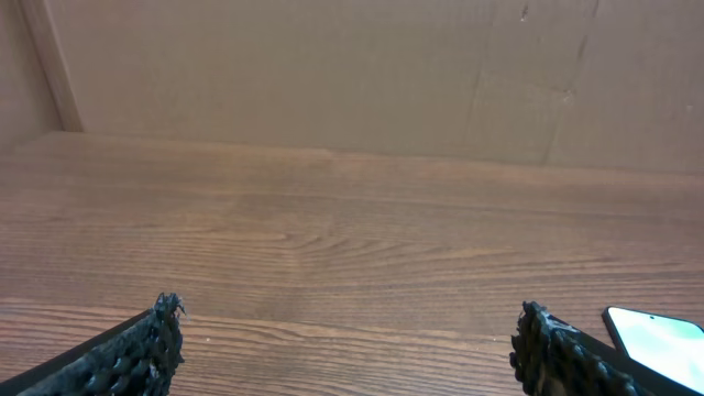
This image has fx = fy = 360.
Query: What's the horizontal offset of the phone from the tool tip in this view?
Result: 256 mm right
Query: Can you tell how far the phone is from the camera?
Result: About 293 mm
